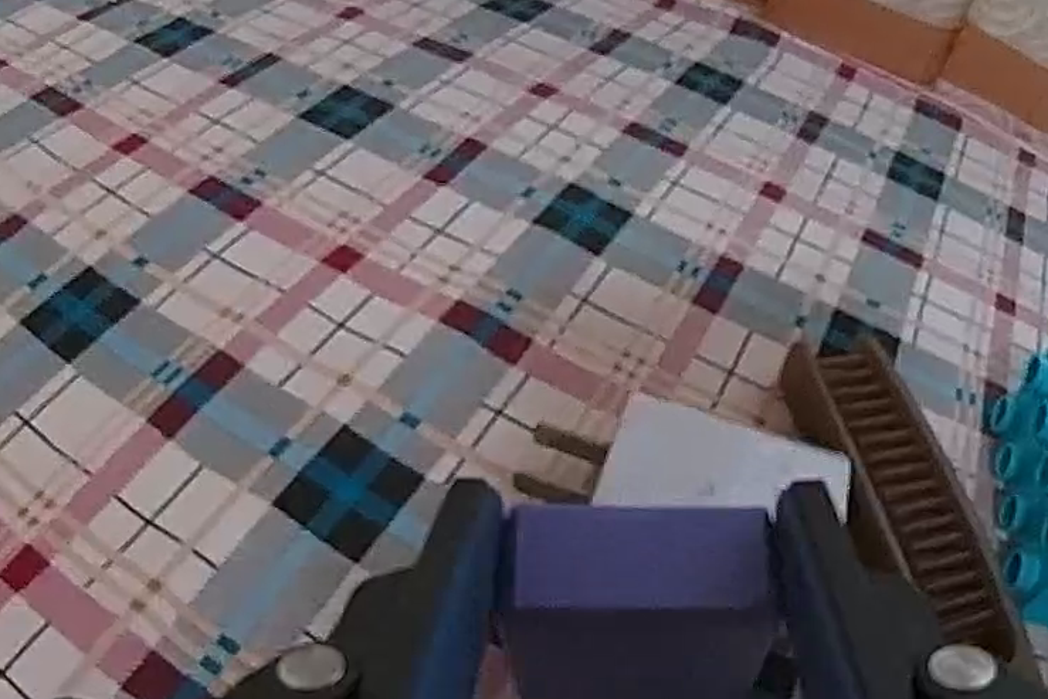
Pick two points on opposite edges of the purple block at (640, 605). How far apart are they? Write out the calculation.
Real size ≈ 3.4 cm
Edges: (502, 603), (773, 608)
Size in the image = √((773 − 502)² + (608 − 603)²) = 271 px
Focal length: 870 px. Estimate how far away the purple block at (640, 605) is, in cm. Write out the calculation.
Distance from the camera = focal length × real size ÷ size in the image = 870 × 3.4 ÷ 271 = 10.9 cm
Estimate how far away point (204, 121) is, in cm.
23.4
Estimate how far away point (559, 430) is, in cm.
18.5
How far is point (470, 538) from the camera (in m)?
0.101
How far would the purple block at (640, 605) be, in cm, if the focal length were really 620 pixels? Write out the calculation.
Distance from the camera = focal length × real size ÷ size in the image = 620 × 3.4 ÷ 271 = 7.8 cm
